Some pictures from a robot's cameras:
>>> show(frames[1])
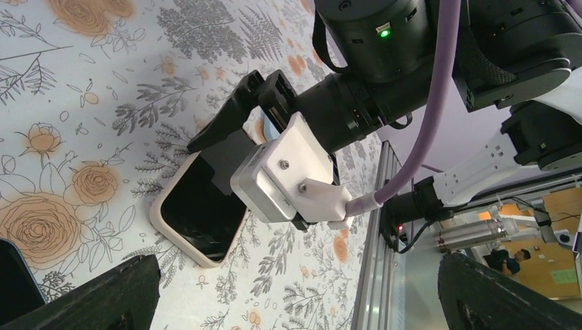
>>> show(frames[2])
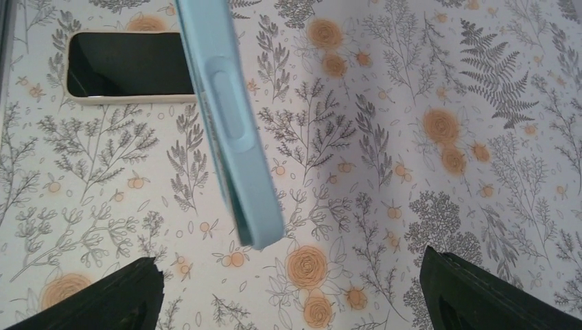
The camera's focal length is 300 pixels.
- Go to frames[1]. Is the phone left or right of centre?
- left
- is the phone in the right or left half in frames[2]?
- left
